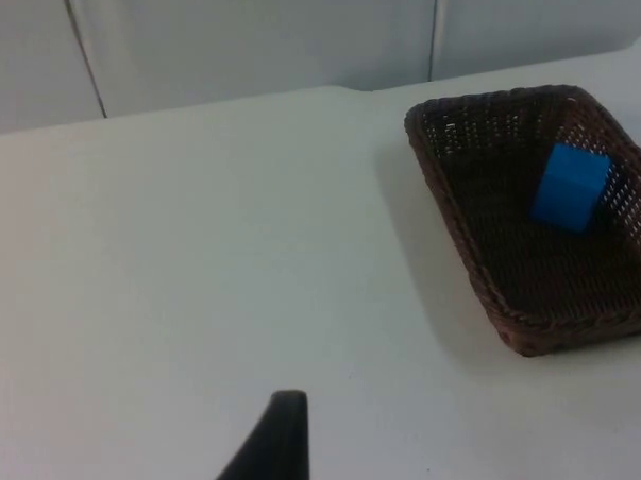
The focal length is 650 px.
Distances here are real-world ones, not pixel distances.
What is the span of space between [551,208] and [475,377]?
7.00 inches

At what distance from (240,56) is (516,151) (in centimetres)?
32.4

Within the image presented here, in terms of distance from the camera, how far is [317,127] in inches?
29.23

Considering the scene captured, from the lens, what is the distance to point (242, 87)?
2.559ft

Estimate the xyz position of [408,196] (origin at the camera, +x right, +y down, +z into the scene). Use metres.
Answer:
(0.088, -0.043, 0.648)

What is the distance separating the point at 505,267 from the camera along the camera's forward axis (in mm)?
557

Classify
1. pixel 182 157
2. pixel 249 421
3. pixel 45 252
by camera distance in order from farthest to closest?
1. pixel 182 157
2. pixel 45 252
3. pixel 249 421

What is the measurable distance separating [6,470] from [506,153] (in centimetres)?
52.5

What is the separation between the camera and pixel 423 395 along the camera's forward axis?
0.481 meters

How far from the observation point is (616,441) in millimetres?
451

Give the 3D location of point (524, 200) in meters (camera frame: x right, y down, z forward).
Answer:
(0.193, -0.038, 0.619)

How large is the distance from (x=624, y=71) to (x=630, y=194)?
1.024ft

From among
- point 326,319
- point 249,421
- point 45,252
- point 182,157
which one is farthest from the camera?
point 182,157

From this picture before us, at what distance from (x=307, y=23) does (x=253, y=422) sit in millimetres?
463

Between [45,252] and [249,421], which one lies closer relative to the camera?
[249,421]

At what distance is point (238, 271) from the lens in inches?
22.88

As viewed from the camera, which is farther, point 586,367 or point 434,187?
point 434,187

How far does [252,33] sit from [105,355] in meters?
0.398

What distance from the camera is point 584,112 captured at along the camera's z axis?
63.7 centimetres

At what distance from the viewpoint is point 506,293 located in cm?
53.5

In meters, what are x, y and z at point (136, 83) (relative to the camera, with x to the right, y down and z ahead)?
(-0.207, -0.176, 0.745)

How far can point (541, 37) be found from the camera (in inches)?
32.69

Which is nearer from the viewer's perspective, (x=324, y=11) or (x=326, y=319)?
(x=326, y=319)
